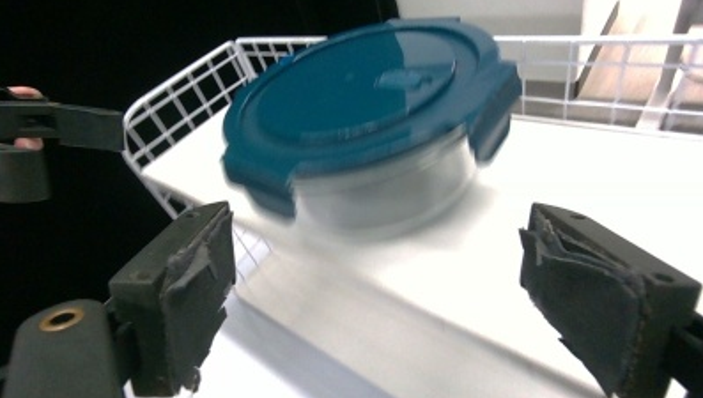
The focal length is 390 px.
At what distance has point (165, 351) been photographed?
0.07 meters

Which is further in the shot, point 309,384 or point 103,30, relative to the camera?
point 103,30

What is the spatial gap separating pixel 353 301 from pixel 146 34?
0.51 metres

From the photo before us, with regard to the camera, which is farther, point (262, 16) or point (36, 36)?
point (262, 16)

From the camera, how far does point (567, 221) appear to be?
84mm

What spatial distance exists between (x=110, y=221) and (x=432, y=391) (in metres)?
0.55

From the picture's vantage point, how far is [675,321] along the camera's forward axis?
65 millimetres

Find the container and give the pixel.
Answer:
(369, 107)

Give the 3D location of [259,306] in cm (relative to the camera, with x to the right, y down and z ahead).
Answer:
(-10.6, 12.5, 43.9)

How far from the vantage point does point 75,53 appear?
0.52 m

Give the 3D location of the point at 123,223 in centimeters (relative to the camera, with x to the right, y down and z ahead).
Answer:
(-37.3, 4.1, 61.6)

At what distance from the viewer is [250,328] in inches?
17.08

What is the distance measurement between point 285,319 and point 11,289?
1.410ft

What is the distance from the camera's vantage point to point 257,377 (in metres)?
0.39

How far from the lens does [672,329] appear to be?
0.07m

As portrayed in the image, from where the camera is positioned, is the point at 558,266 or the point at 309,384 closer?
the point at 558,266

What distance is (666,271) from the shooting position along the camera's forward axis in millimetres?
66

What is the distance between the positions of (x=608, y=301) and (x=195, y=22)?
2.290 ft
